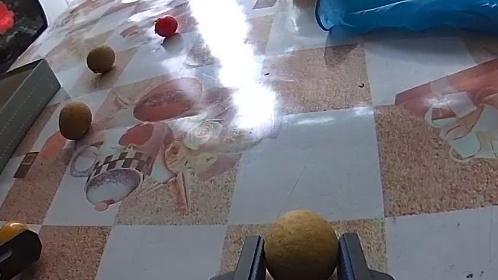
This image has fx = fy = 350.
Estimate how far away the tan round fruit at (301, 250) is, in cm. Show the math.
Real span ≈ 2.3 cm
Endpoints: (264, 250), (337, 250)
Span in pixels = 337 - 264 = 73 px
Depth = focal length * real span / span in pixels = 350 * 2.3 / 73 = 11.0 cm
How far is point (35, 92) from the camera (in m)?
0.26
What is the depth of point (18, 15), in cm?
108.9
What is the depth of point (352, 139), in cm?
16.7
